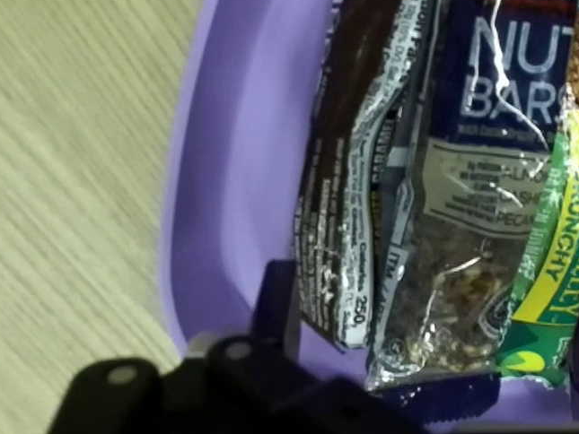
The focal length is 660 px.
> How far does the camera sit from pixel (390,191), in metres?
0.180 metres.
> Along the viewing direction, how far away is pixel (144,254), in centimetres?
21.9 centimetres.
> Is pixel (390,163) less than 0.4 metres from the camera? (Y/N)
Y.
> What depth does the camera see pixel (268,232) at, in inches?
8.5 inches.
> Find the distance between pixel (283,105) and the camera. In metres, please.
0.205 metres.
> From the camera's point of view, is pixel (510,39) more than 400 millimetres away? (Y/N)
N.
